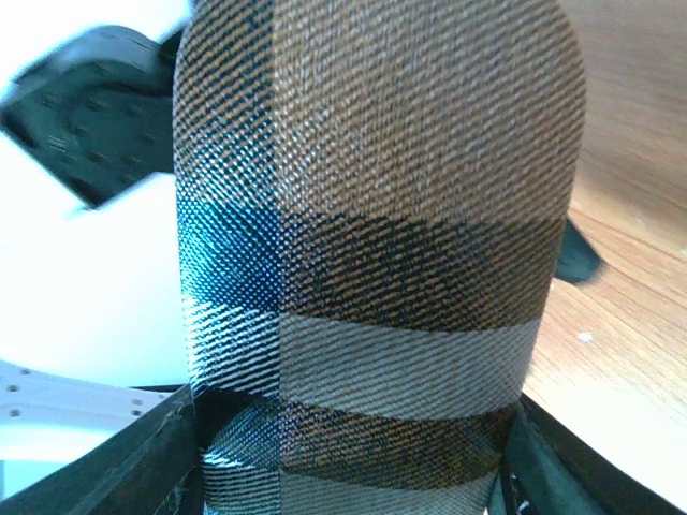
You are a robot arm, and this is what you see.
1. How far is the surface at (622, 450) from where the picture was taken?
20.8cm
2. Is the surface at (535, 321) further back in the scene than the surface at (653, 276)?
No
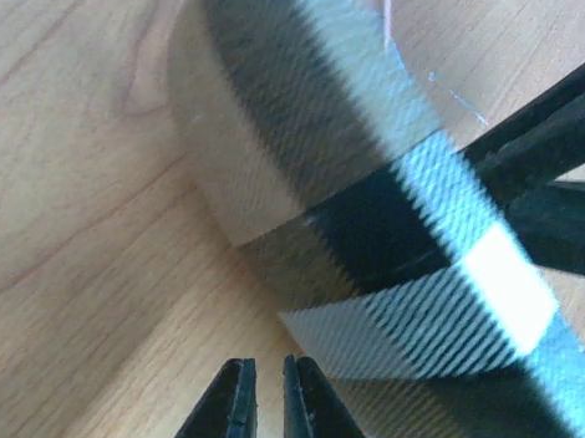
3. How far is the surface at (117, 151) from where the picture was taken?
12.4cm
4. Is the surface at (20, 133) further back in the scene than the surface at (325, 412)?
Yes
